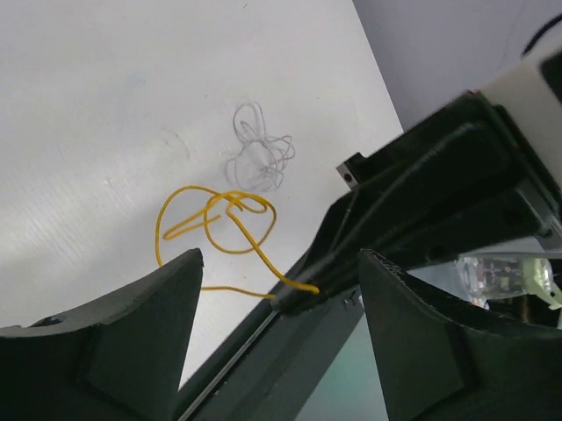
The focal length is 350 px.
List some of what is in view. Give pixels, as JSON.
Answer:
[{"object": "thin yellow wire", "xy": [219, 224]}]

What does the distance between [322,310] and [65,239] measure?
360 mm

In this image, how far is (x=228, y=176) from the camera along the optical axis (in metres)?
0.443

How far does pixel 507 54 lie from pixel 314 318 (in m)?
0.576

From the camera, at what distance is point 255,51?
1.607 feet

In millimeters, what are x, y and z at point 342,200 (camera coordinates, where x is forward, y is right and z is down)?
(209, 36, -9)

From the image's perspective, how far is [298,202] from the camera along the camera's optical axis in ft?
1.713

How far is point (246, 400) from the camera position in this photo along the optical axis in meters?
0.427

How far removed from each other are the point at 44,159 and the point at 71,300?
0.433ft

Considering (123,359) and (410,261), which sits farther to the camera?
(410,261)

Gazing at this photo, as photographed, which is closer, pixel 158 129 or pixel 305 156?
pixel 158 129

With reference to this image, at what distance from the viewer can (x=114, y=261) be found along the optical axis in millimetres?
344

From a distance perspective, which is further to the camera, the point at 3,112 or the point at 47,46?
the point at 47,46

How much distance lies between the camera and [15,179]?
0.970ft

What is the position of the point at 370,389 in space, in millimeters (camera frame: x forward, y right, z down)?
(594, 150, 302)

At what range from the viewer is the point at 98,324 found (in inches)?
2.76

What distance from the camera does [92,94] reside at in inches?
13.49

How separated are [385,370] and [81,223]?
1.034 ft
